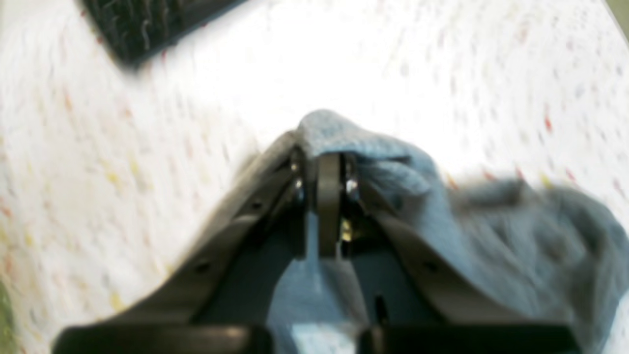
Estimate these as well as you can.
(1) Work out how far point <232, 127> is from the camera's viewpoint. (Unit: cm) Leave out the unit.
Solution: 28.8
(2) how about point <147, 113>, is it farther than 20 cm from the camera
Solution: yes
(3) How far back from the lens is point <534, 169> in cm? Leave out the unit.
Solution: 28.5
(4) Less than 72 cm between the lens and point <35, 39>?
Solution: yes
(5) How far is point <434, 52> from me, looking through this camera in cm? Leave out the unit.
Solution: 30.4
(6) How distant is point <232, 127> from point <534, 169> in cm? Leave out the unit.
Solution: 32.9
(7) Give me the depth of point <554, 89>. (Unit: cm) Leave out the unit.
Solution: 29.7
